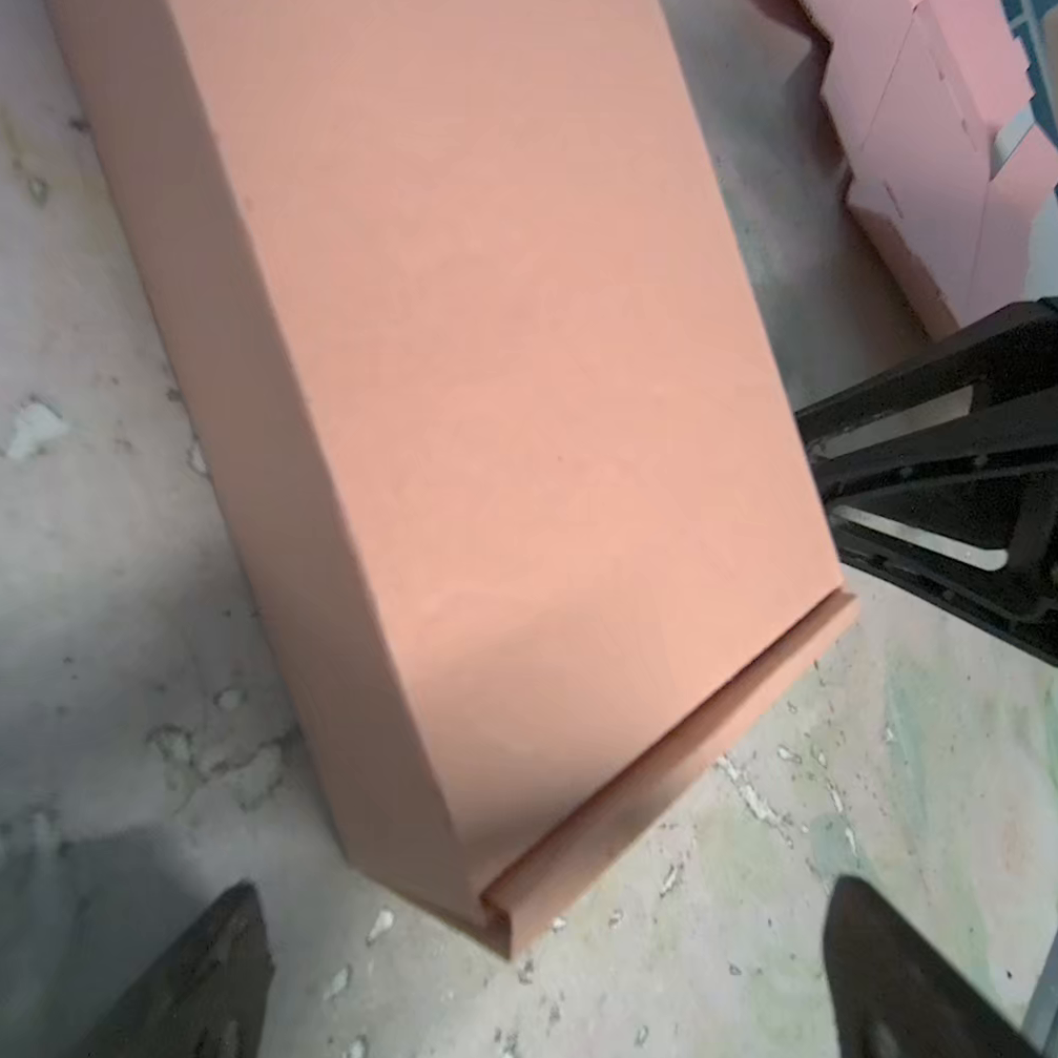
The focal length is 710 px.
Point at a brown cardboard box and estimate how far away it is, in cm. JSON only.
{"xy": [359, 22], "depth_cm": 9.8}
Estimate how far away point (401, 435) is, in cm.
9.1
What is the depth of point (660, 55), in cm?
14.2
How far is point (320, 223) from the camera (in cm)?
8.9
